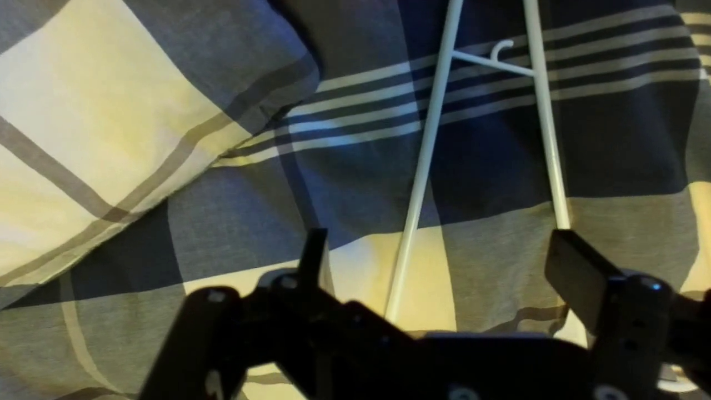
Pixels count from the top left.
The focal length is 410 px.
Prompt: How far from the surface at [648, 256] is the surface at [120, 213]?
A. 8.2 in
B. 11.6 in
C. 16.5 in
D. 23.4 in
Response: B. 11.6 in

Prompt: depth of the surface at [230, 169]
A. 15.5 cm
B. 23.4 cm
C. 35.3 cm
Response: B. 23.4 cm

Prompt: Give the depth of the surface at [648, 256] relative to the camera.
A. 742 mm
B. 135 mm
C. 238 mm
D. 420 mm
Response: C. 238 mm

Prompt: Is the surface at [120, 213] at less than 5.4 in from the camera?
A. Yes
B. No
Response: B. No

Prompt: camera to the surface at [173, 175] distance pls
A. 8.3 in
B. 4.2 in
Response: A. 8.3 in

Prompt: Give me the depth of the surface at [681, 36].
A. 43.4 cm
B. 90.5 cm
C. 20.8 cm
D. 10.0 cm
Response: C. 20.8 cm

